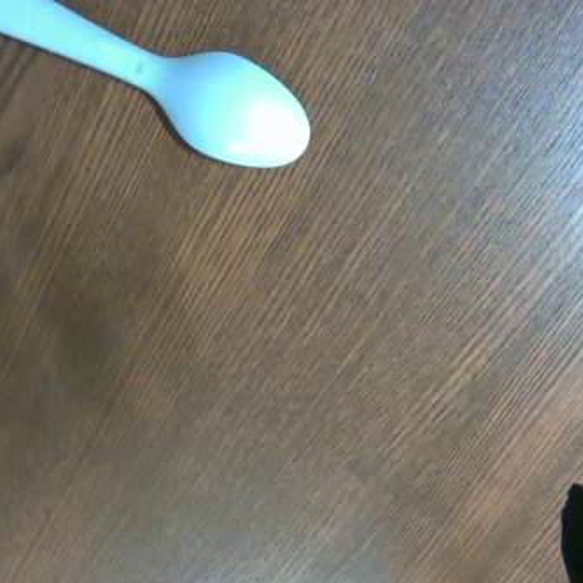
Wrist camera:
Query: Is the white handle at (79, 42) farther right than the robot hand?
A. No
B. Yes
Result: A
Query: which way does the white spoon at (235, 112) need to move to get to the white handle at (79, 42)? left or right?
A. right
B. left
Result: B
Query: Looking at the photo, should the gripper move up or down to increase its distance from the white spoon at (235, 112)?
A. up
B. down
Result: B
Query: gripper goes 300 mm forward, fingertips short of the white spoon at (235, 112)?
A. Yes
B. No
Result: B
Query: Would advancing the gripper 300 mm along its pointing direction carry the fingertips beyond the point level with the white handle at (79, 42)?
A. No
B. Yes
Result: B
